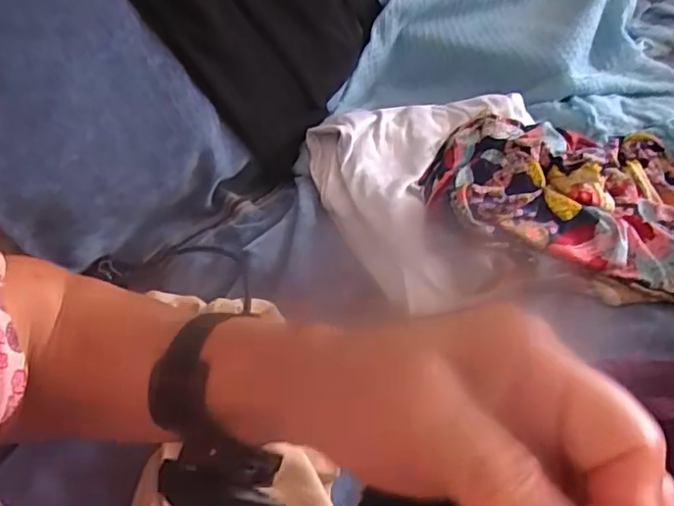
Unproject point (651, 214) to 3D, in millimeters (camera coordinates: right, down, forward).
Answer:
(272, -33, 499)

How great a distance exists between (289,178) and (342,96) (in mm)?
118

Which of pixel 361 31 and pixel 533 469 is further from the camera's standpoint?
pixel 361 31

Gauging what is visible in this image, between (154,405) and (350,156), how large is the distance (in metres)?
0.329

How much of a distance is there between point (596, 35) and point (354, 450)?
0.622 metres

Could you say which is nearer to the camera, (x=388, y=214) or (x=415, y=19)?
(x=388, y=214)

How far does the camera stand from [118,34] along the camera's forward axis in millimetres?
484

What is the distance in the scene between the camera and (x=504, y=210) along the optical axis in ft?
1.485

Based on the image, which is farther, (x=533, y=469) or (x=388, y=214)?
(x=388, y=214)

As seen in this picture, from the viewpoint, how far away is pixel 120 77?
19.10 inches

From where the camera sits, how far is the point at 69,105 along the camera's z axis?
18.44 inches

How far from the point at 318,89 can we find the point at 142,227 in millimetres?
218

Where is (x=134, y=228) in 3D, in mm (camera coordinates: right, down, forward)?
(-178, -21, 527)

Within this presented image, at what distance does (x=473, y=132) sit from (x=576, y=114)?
0.137m

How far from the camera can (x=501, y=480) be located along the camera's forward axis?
0.493 feet

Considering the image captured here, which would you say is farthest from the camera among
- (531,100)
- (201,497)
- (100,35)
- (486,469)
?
(531,100)

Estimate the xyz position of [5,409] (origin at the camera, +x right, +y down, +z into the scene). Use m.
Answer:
(-0.148, 0.070, 0.268)

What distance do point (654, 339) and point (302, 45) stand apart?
0.407 meters

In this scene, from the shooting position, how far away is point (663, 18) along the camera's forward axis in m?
0.739

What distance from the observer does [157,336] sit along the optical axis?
0.281m

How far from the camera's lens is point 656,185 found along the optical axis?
1.703 feet

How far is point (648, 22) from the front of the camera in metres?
0.727

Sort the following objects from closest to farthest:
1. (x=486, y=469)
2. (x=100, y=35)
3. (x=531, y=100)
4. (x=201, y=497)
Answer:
1. (x=486, y=469)
2. (x=201, y=497)
3. (x=100, y=35)
4. (x=531, y=100)
